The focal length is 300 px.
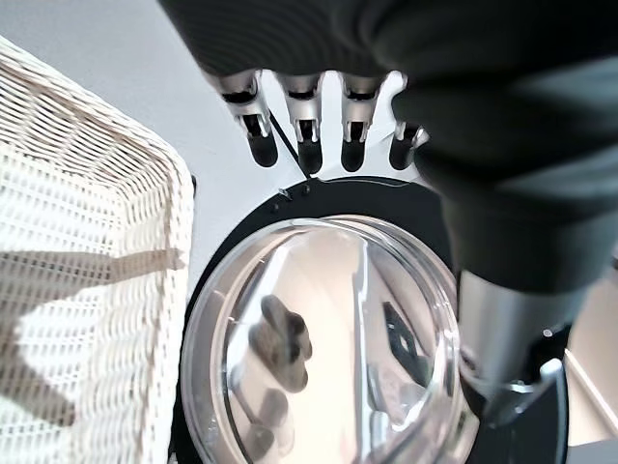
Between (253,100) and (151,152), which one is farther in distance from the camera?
(151,152)

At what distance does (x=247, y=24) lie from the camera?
6.6 centimetres

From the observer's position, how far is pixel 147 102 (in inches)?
25.54

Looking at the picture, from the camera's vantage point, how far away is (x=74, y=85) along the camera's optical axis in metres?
0.212

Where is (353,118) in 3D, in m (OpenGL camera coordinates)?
(0.019, 0.064, -0.148)

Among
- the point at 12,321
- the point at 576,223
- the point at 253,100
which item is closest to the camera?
the point at 576,223

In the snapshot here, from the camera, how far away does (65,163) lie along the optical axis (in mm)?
246

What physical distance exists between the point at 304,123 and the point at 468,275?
11.8 cm

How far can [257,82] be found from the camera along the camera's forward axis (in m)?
0.112

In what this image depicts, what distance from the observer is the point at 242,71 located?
80 millimetres

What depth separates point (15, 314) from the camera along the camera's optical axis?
0.197 meters

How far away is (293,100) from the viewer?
0.461ft

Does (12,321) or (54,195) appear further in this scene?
(54,195)

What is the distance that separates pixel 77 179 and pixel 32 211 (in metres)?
0.046

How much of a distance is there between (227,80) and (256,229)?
311 millimetres

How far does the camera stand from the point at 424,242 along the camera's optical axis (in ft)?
0.973

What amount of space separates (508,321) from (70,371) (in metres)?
0.268

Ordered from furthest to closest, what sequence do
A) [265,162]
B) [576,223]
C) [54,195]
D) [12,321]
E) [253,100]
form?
[54,195] → [12,321] → [265,162] → [253,100] → [576,223]

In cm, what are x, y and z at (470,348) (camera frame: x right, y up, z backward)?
(4.2, -2.7, -8.2)

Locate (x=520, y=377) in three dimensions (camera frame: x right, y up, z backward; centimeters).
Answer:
(5.4, -3.3, -7.9)

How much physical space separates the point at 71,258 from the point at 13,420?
0.111m

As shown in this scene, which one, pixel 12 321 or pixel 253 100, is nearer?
pixel 253 100

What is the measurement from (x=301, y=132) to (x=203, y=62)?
85 mm
